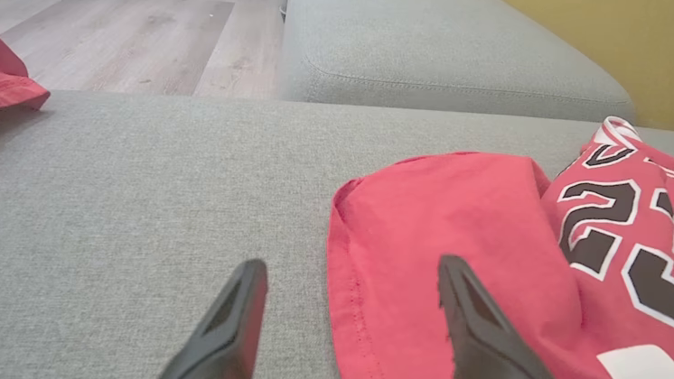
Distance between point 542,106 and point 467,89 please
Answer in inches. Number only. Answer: 4.8
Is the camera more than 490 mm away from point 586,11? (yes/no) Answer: yes
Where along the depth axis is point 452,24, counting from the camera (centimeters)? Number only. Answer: 79.8
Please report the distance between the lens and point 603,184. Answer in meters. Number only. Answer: 0.233
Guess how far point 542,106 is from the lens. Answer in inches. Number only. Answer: 26.6
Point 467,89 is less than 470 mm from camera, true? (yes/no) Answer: no
